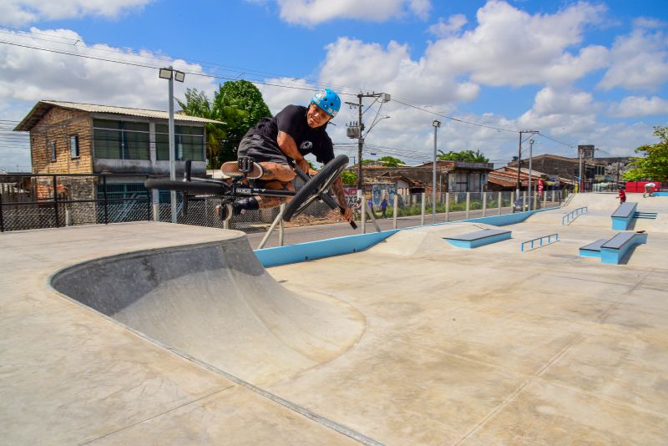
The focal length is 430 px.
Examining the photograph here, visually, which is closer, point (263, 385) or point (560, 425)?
point (560, 425)

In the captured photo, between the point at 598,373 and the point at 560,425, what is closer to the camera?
the point at 560,425

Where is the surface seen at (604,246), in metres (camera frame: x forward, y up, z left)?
(12.63, -0.70, -7.92)

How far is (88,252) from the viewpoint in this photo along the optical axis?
220 inches

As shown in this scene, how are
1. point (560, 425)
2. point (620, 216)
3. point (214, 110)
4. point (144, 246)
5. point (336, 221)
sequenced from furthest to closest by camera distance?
point (214, 110) > point (336, 221) > point (620, 216) > point (144, 246) > point (560, 425)

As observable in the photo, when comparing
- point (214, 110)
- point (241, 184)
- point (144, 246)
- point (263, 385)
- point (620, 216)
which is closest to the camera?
point (263, 385)

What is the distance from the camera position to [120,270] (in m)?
4.94

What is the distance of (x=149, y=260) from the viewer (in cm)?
530

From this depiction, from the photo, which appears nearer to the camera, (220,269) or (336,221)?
(220,269)

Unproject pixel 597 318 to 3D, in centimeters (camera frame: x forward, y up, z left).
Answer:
(733, -162, -447)

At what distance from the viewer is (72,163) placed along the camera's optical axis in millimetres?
24391

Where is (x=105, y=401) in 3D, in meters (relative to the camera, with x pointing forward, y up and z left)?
(2.17, -0.90, 1.15)

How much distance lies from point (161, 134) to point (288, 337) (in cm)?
2267

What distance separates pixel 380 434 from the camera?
377 centimetres

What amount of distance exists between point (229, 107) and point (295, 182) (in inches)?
354

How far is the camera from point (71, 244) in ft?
21.8

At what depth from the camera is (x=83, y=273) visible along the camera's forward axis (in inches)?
182

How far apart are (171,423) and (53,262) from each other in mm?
3941

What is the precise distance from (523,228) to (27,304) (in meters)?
23.6

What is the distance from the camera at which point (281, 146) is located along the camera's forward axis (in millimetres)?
6895

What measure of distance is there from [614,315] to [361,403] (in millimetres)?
5599

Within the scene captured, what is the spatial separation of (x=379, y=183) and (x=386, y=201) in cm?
1768

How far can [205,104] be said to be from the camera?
113 ft
